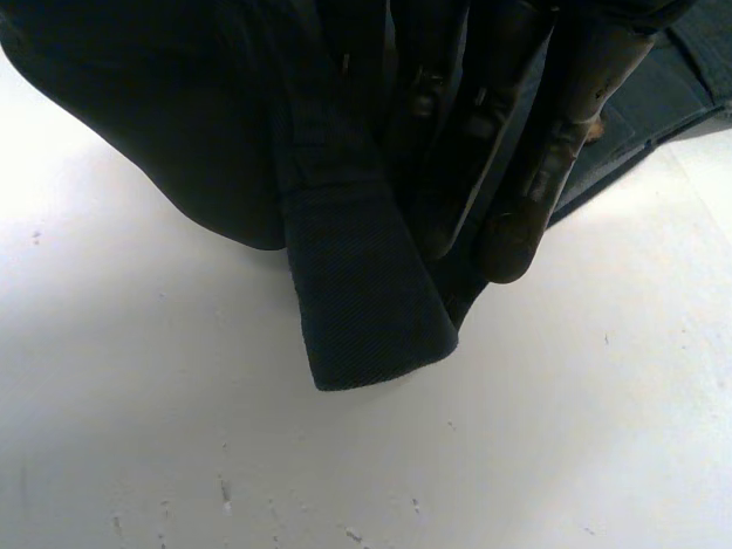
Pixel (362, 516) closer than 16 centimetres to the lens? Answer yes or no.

yes

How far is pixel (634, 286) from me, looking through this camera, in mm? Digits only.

171

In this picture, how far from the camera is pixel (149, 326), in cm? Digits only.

10.6

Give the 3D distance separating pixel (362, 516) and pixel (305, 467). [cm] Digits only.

1.8

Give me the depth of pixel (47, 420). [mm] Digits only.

93

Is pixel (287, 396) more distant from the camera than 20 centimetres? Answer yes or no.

no

